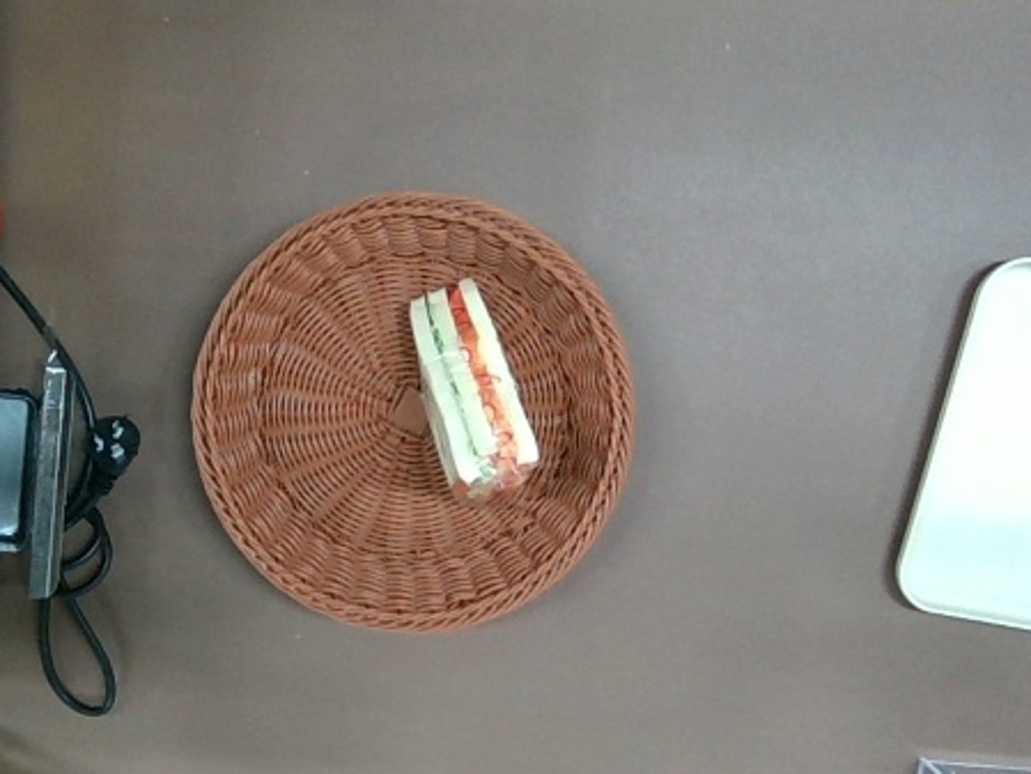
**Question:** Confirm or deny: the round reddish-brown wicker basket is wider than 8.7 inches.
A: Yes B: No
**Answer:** A

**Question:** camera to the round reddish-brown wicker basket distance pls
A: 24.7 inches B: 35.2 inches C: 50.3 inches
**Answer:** A

